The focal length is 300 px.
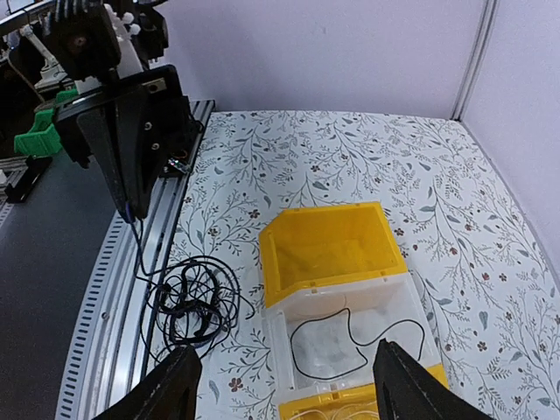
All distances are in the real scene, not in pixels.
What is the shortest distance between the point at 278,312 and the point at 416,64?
2.367 ft

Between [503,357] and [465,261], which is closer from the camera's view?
[503,357]

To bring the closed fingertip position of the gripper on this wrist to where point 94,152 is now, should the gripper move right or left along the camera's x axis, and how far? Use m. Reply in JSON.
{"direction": "left", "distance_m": 0.117}

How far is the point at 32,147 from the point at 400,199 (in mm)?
919

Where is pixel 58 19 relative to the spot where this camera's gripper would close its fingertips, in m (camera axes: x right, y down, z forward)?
(-0.111, -0.145, 0.004)

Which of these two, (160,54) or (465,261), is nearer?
(160,54)

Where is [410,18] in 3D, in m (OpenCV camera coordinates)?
(0.325, -0.474, 0.596)

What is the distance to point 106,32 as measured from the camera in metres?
0.122

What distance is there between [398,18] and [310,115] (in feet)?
1.137

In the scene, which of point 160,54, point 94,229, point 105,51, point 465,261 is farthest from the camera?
point 94,229

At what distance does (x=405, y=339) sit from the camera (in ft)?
1.060

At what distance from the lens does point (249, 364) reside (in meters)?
0.340

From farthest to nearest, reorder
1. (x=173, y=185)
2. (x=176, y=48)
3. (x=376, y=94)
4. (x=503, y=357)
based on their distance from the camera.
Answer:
(x=376, y=94)
(x=176, y=48)
(x=173, y=185)
(x=503, y=357)

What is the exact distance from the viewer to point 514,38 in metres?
0.480

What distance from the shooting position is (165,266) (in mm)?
436

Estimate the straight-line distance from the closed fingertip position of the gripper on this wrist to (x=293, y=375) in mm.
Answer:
238

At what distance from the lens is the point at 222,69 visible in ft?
2.363

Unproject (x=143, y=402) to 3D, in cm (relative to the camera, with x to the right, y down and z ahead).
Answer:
(-3.5, 4.9, 5.8)

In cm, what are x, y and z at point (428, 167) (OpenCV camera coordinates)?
(32.2, -8.8, 59.5)

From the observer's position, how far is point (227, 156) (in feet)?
2.012

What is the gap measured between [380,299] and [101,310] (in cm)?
40.0

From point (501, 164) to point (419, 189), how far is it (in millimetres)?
292

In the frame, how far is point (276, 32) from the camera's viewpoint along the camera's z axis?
0.648 metres

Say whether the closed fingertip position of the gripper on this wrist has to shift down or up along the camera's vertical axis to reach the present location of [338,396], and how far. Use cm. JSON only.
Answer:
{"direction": "down", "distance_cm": 13.0}

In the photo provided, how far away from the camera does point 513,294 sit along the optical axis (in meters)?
0.386

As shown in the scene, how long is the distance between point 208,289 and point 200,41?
0.600 metres

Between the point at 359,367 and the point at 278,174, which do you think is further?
the point at 278,174
